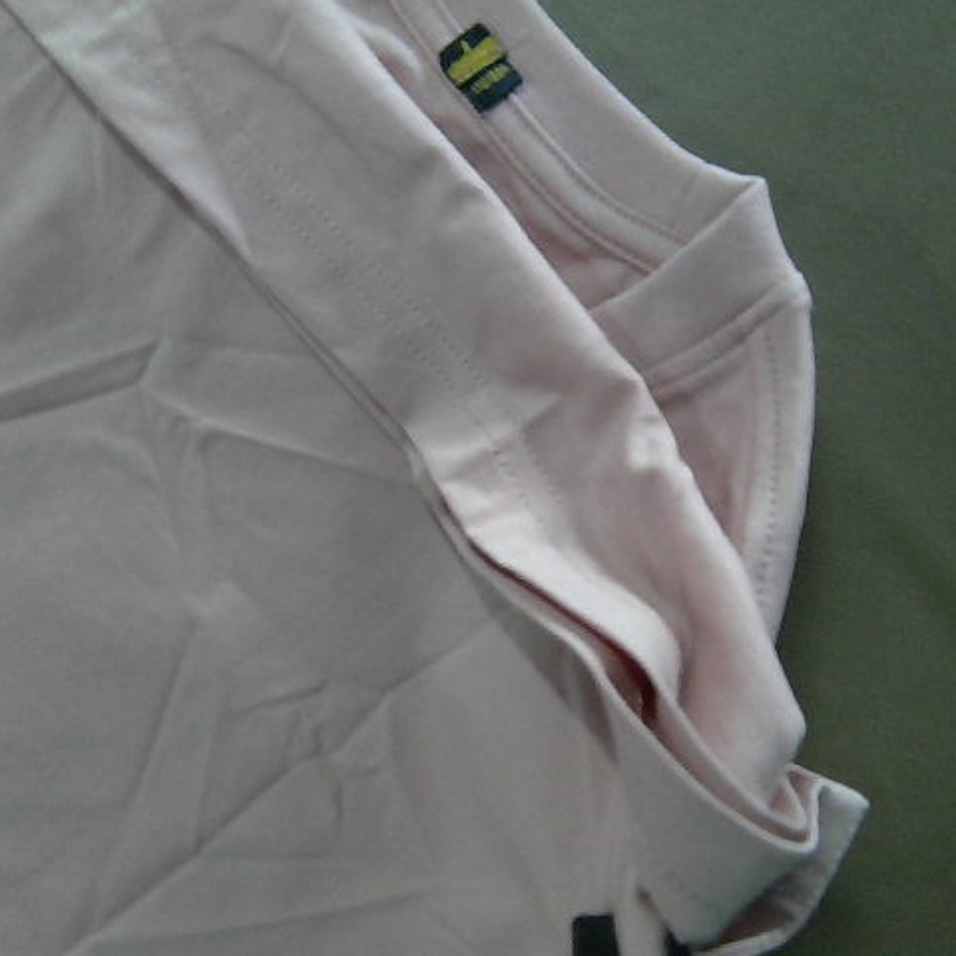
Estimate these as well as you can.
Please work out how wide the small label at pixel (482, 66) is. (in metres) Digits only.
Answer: 0.012
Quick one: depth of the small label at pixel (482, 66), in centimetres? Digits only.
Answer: 19.3
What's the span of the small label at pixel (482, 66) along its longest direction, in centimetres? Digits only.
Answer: 1.7
